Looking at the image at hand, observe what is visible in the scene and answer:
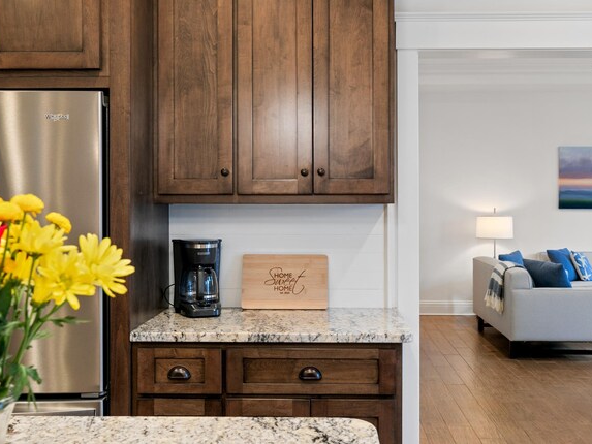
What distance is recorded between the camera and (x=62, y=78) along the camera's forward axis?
214 cm

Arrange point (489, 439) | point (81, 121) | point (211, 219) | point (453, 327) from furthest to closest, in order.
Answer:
point (453, 327)
point (489, 439)
point (211, 219)
point (81, 121)

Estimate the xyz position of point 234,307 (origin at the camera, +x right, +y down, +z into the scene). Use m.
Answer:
(-0.29, 0.40, 2.72)

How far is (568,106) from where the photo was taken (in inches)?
295

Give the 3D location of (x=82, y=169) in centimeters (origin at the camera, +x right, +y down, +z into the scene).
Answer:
(-77, -19, 207)

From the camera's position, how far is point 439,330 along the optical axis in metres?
6.64

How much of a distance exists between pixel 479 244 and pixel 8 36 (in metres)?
6.49

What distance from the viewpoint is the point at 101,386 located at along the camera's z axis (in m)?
2.07

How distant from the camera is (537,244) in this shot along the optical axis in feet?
24.7

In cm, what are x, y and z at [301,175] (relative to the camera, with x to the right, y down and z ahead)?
(2, -20, 242)

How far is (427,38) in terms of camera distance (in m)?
2.78

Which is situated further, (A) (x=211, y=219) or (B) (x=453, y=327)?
(B) (x=453, y=327)

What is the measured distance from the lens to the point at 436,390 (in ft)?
14.6

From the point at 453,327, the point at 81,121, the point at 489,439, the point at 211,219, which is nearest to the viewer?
the point at 81,121

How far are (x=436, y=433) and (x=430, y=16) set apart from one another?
2.43 metres

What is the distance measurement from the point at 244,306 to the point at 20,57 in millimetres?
1367

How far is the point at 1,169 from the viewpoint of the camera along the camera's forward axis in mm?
2035

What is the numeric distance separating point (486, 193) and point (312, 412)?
238 inches

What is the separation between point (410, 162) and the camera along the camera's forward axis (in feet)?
8.96

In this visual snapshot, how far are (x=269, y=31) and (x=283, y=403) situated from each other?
1.49 metres

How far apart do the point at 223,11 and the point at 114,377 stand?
153 cm

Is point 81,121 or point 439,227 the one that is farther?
point 439,227
